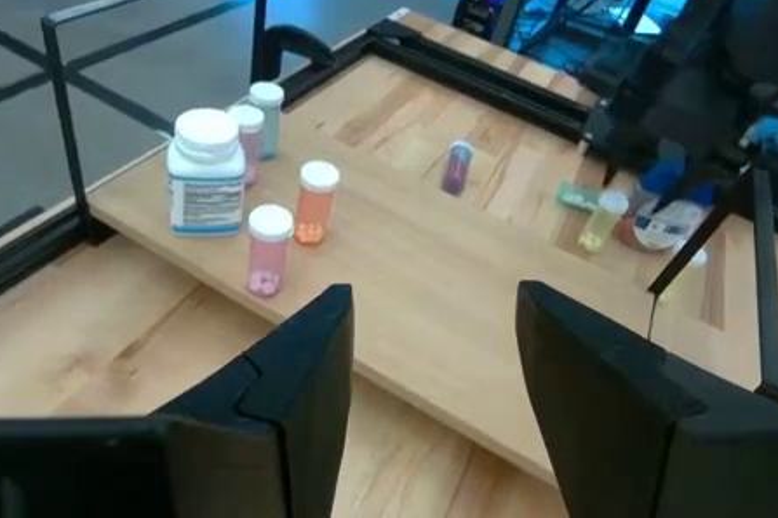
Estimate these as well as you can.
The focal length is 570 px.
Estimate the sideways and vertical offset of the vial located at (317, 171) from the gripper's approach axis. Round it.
left: 0.06 m, then down: 0.05 m
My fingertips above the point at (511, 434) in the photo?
yes
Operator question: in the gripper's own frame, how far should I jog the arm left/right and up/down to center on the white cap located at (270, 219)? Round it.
left: 0.08 m, then down: 0.07 m
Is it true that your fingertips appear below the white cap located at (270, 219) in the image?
yes
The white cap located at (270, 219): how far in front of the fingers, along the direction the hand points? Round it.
roughly 0.22 m
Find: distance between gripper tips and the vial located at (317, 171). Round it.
roughly 0.28 m
